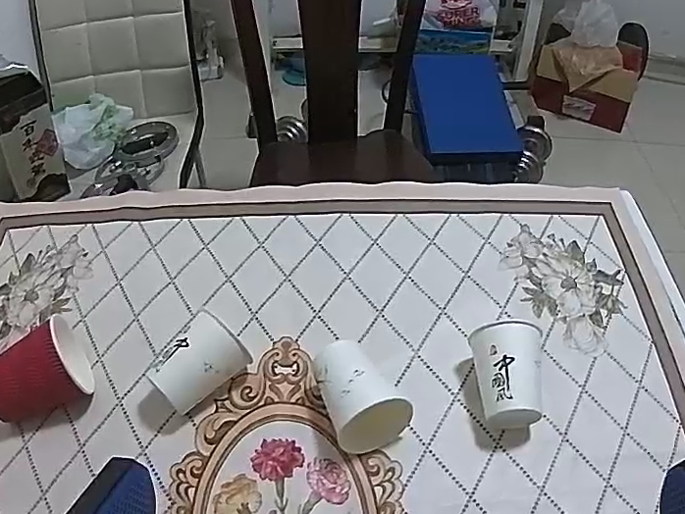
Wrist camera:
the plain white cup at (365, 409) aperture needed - 6 cm.
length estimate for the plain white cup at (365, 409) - 10 cm.
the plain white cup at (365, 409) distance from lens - 50 cm.
